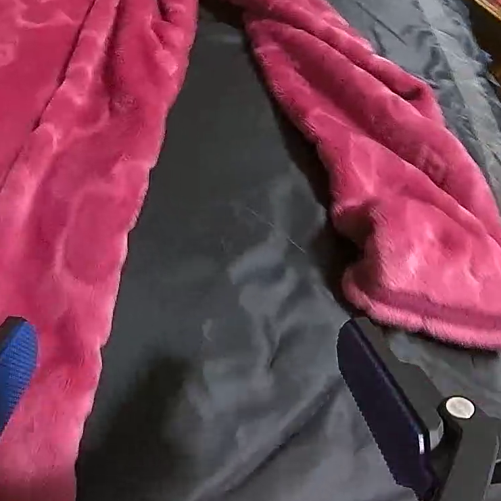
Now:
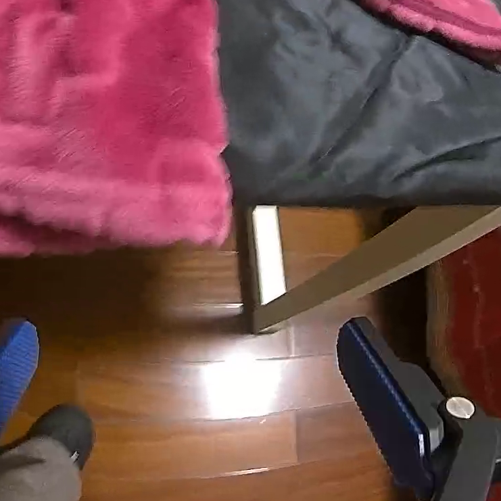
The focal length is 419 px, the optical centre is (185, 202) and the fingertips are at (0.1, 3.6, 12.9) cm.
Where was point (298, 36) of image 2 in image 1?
[220, 362]
